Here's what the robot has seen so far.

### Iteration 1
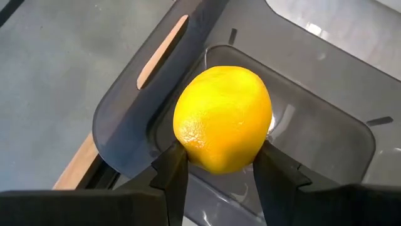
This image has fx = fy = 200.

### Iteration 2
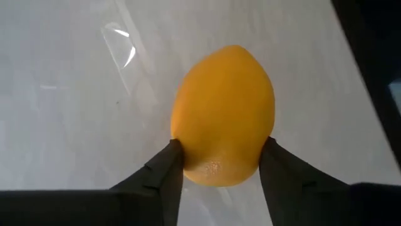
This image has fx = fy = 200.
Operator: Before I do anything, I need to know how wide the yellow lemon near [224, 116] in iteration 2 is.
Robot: 5.2 cm
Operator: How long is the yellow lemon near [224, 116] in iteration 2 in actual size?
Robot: 7.5 cm
